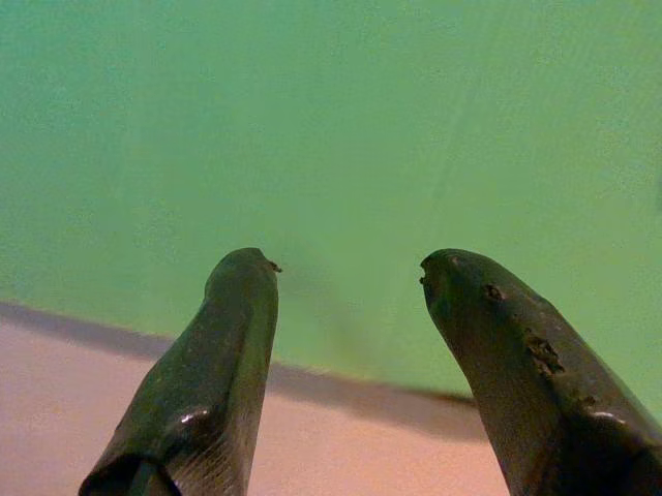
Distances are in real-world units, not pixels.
The distance of point [380, 178] from point [608, 179] is about 4.2 in.
Point [608, 179] sits 7.6 in from the camera.
The camera's distance to point [370, 188] comes out to 8.0 in.
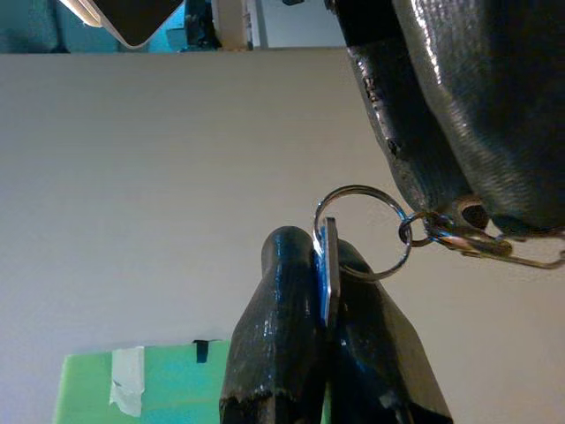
The distance of point [50, 375] from point [127, 329] is about 4.5 in.
Point [127, 329] sits 21.2 in from the camera.
The camera's distance to point [127, 390] comes out to 19.5 in.
